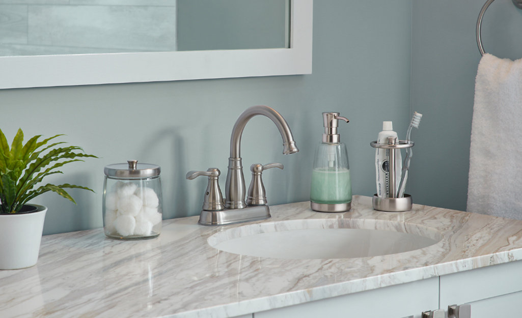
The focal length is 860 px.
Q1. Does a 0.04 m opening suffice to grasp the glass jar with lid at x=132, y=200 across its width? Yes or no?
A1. No.

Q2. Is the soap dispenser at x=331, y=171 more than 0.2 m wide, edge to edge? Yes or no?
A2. No.

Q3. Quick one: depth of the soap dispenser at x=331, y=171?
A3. 1.62 m.

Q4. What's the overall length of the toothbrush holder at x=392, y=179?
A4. 0.14 m.

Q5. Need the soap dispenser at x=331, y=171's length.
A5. 0.19 m.

